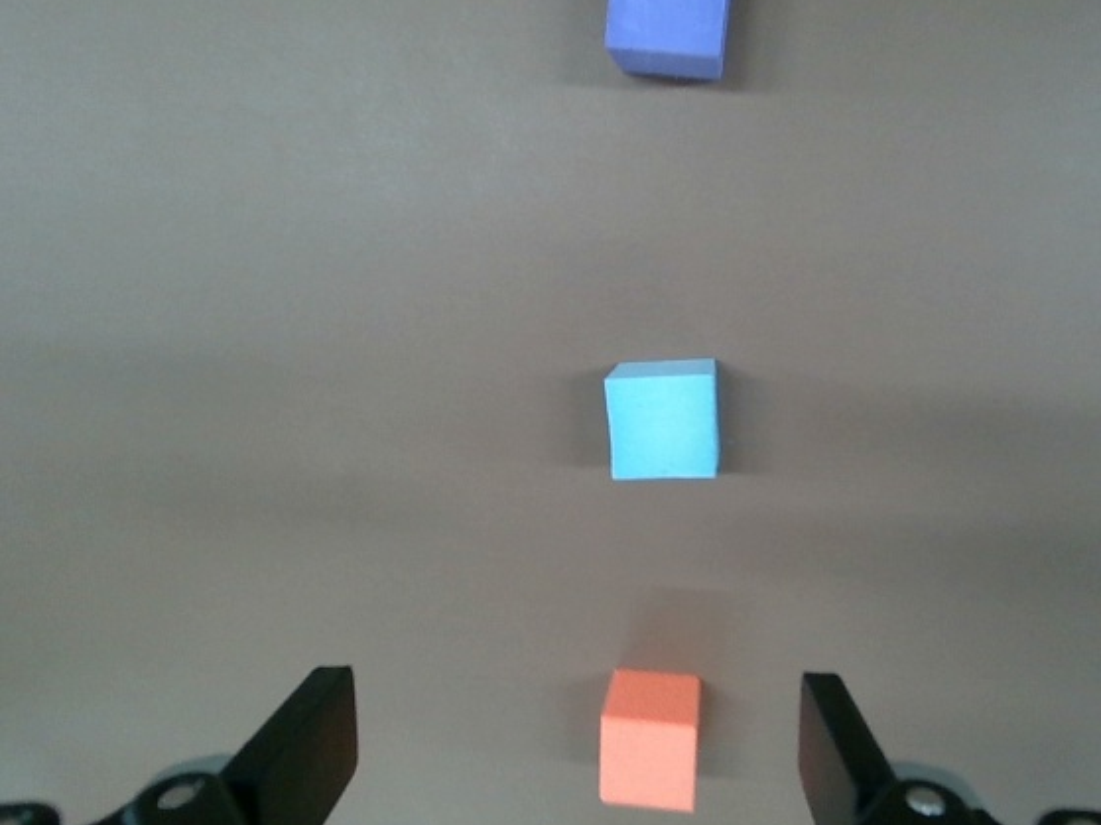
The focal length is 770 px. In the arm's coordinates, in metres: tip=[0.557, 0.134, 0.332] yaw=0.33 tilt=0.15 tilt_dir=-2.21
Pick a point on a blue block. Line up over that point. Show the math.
Blue block: pixel (664, 420)
Spot straight below the gripper: (670, 422)
Offset right in the image ~ -0.003 m
Offset up in the image ~ 0.001 m
Image right, in the arm's axes = (cos(yaw), sin(yaw)) = (cos(0.33), sin(0.33)) = (0.946, 0.324)
Image up, in the arm's axes = (-sin(yaw), cos(yaw)) = (-0.324, 0.946)
Move = offset right * image right + offset up * image up = -0.003 * (0.946, 0.324) + 0.001 * (-0.324, 0.946) = (-0.003, 0.000) m
Goal = tip + move = (0.557, 0.134) + (-0.003, 0.000) = (0.554, 0.134) m
Length of the move = sqrt((-0.003)**2 + 0.000**2) = 0.003 m
Lined up before the move (within 0.02 m)? 0.003 < 0.02, so yes
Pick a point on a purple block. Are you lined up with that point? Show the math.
Purple block: pixel (670, 4)
Spot straight below the gripper: (670, 422)
Offset right in the image ~ 0.001 m
Offset up in the image ~ 0.217 m
Image right, in the arm's axes = (cos(yaw), sin(yaw)) = (cos(0.33), sin(0.33)) = (0.946, 0.324)
Image up, in the arm's axes = (-sin(yaw), cos(yaw)) = (-0.324, 0.946)
Move = offset right * image right + offset up * image up = 0.001 * (0.946, 0.324) + 0.217 * (-0.324, 0.946) = (-0.069, 0.206) m
Goal = tip + move = (0.557, 0.134) + (-0.069, 0.206) = (0.488, 0.340) m
Length of the move = sqrt((-0.069)**2 + 0.206**2) = 0.217 m
Lined up (within 0.02 m)? 0.217 >= 0.02, so no
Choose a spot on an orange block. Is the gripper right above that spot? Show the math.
Orange block: pixel (650, 741)
Spot straight below the gripper: (670, 422)
Offset right in the image ~ -0.014 m
Offset up in the image ~ -0.212 m
Image right, in the arm's axes = (cos(yaw), sin(yaw)) = (cos(0.33), sin(0.33)) = (0.946, 0.324)
Image up, in the arm's axes = (-sin(yaw), cos(yaw)) = (-0.324, 0.946)
Move = offset right * image right + offset up * image up = -0.014 * (0.946, 0.324) + (-0.212) * (-0.324, 0.946) = (0.055, -0.205) m
Goal = tip + move = (0.557, 0.134) + (0.055, -0.205) = (0.612, -0.071) m
Length of the move = sqrt(0.055**2 + (-0.205)**2) = 0.212 m
Lined up (within 0.02 m)? 0.212 >= 0.02, so no
